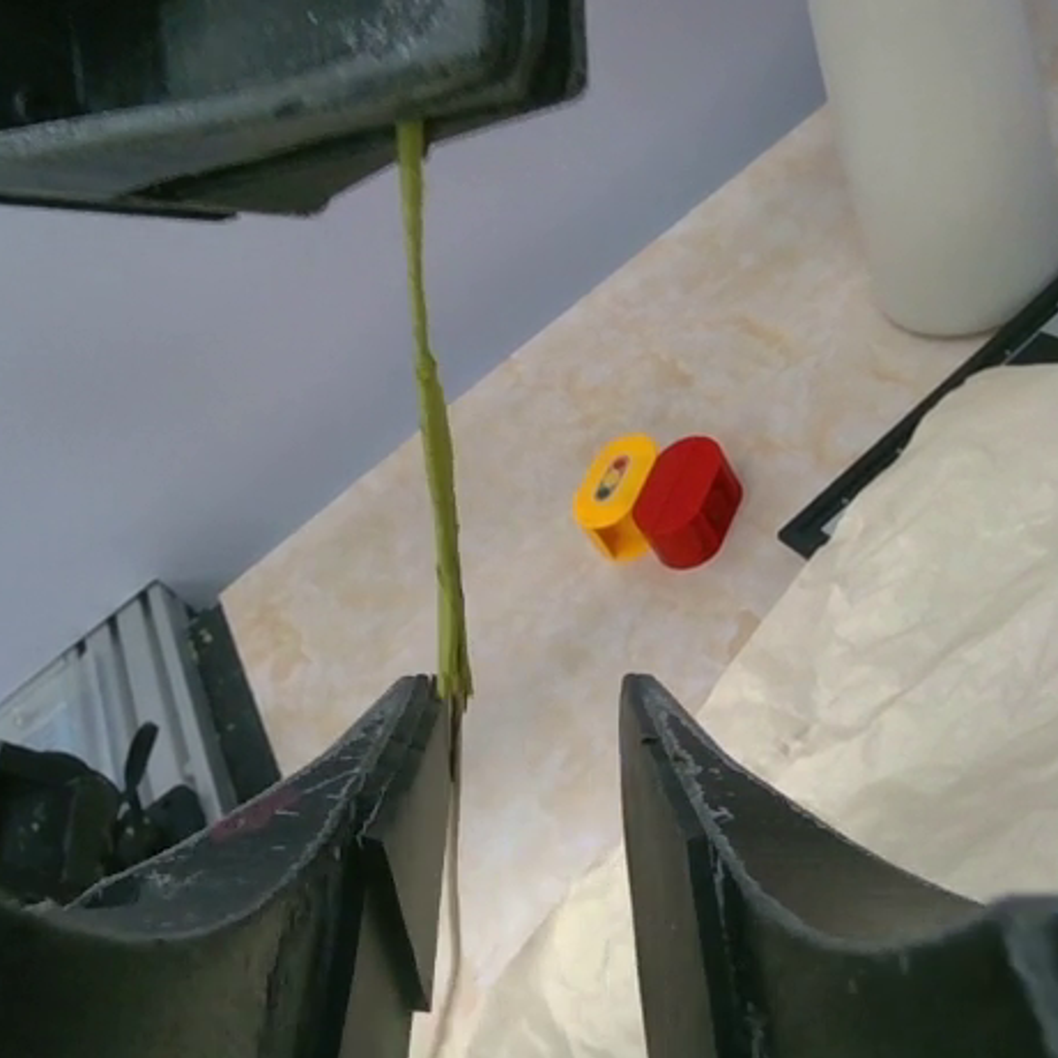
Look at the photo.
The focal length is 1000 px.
Query: If columns are counted from the image's right edge, is the red block near x=693, y=493's column number minus the white vase's negative or positive?
Result: Positive
Query: Camera's view: is leftward or rightward the way to push the yellow block near x=617, y=472 so it ends up touching the white vase?
Result: Rightward
Query: Which of the image's two halves, left or right, should you print if you want the red block near x=693, y=493 out of the print?
Result: Left
